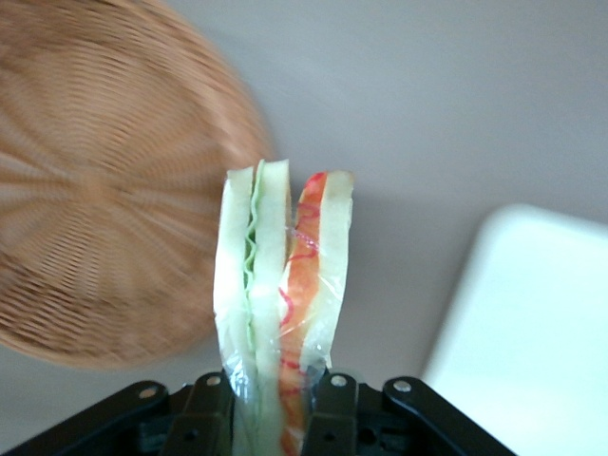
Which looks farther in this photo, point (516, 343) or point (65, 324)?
point (516, 343)

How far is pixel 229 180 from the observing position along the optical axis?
5.37 inches

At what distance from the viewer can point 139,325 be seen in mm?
316

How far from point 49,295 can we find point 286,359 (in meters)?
0.313

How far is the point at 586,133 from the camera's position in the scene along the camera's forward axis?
30.4cm

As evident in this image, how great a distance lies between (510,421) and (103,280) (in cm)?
42.5

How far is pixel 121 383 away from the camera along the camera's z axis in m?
0.369

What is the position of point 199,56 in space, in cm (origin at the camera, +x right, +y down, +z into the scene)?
(-7.1, -11.6, 24.1)

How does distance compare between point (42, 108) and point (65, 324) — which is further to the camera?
point (65, 324)

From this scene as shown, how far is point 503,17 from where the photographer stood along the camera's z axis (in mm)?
282

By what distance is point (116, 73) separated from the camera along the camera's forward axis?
286 mm

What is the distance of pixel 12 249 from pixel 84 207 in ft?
0.250

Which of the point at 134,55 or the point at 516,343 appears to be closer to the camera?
the point at 134,55

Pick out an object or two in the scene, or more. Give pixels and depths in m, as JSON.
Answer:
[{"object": "basket", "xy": [105, 181], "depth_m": 0.309}, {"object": "sandwich", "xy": [281, 284], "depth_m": 0.118}]

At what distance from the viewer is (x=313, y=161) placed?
31.0cm

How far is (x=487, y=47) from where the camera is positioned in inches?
11.32

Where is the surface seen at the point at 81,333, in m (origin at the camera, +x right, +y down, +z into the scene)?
(-0.194, 0.087, 0.315)

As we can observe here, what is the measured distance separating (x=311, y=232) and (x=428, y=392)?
6.1 centimetres
